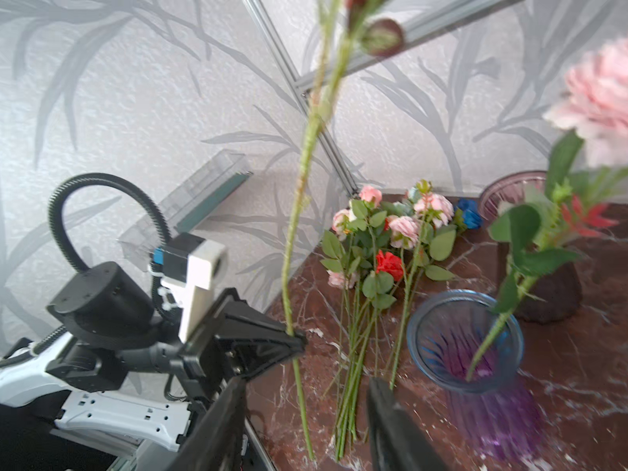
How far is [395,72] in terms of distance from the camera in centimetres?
62.4

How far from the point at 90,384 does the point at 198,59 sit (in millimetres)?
704

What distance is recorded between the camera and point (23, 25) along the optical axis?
1.604 feet

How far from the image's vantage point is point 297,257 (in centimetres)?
96.1

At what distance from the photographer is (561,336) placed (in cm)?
41.0

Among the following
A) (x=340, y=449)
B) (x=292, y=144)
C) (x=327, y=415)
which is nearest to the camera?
(x=340, y=449)

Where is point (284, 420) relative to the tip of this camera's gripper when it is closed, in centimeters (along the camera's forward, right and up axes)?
(44.9, -5.7, -30.6)

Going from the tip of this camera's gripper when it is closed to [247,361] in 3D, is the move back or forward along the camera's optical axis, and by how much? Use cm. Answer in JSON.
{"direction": "forward", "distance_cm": 16.2}

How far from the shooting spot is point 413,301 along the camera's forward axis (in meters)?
0.572

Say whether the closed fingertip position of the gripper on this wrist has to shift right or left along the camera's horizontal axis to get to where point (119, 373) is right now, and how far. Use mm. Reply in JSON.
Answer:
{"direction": "left", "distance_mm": 211}

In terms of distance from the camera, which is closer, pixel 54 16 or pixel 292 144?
pixel 54 16

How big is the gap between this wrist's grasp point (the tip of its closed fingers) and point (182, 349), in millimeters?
175

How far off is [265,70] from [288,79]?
7.3 centimetres

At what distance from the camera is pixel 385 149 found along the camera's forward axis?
0.812 m

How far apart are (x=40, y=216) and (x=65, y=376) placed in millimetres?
459

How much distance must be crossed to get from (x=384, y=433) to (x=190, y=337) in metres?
0.212

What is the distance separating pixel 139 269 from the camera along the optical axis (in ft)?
2.201

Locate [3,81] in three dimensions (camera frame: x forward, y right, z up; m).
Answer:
(0.484, -0.597, 0.279)

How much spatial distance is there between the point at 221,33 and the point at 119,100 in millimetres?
311

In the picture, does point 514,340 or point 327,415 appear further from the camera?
point 327,415

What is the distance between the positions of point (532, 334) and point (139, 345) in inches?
21.40

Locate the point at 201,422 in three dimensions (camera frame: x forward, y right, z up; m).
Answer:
(0.070, -0.030, -0.047)

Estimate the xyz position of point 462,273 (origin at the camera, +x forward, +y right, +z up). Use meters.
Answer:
(0.559, 0.304, -0.073)

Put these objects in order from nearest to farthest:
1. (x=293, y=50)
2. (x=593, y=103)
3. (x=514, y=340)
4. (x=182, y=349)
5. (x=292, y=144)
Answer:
(x=593, y=103) → (x=182, y=349) → (x=514, y=340) → (x=293, y=50) → (x=292, y=144)

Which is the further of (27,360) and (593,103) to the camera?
(27,360)

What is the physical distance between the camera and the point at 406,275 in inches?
22.51

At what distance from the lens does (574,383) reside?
0.369m
